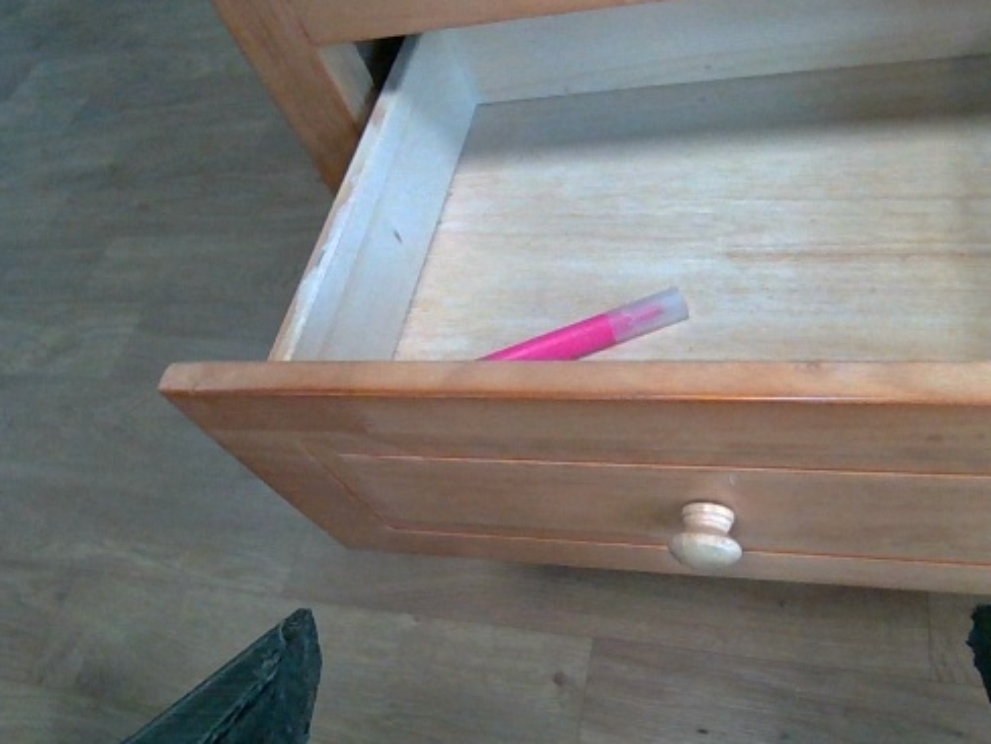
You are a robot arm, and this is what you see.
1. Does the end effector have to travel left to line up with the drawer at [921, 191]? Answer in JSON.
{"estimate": false}
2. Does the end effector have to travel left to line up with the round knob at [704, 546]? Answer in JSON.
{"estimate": false}
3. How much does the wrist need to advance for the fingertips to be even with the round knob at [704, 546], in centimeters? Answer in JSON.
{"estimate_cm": 14.4}
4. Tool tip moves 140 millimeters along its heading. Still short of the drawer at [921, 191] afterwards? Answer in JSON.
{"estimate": true}
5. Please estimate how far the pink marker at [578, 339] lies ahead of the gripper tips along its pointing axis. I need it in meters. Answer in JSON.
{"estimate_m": 0.267}
